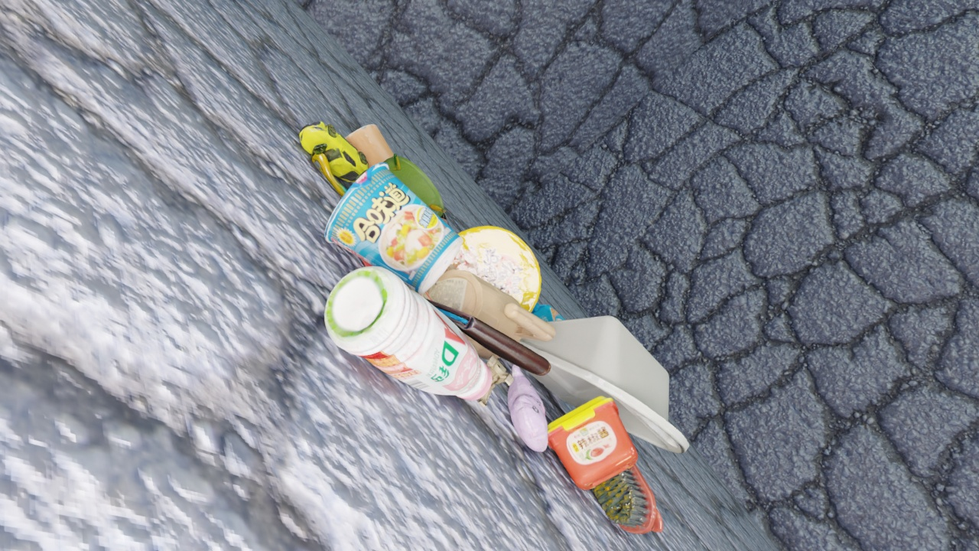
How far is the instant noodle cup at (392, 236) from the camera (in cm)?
69.2
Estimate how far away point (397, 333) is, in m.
0.556
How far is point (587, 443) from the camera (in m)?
0.768
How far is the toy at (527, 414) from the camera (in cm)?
77.8
